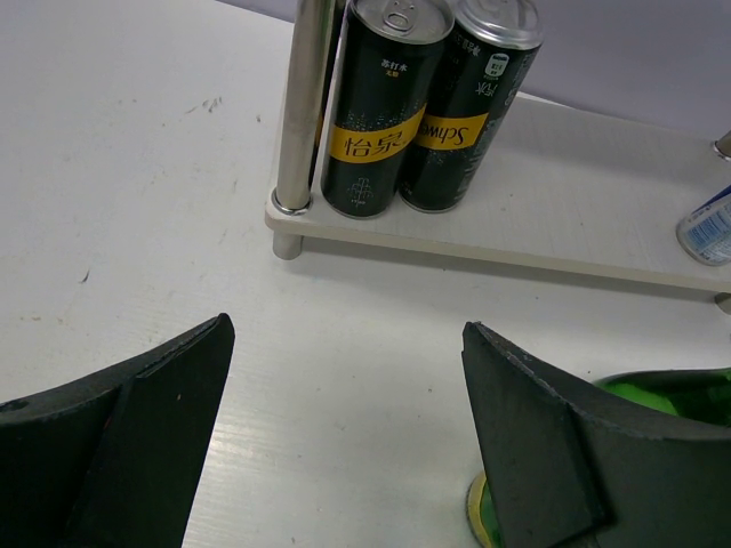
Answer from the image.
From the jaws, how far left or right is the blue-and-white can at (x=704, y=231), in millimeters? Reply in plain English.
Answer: The side offset from the fingertips to the blue-and-white can at (x=704, y=231) works out to 293 millimeters right.
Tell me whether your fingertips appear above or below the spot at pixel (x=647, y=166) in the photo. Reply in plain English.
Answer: In the photo, the fingertips are below the spot at pixel (x=647, y=166).
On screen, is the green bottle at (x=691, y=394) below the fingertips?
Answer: Yes.
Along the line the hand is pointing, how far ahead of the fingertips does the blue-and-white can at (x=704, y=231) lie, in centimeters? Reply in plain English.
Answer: The approach depth from the fingertips to the blue-and-white can at (x=704, y=231) is about 19.2 centimeters.
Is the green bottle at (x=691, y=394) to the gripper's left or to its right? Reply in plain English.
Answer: The green bottle at (x=691, y=394) lies to the gripper's right.
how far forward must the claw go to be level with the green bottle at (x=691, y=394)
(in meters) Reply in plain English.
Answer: The along-axis distance from the fingertips to the green bottle at (x=691, y=394) works out to 0.022 meters.
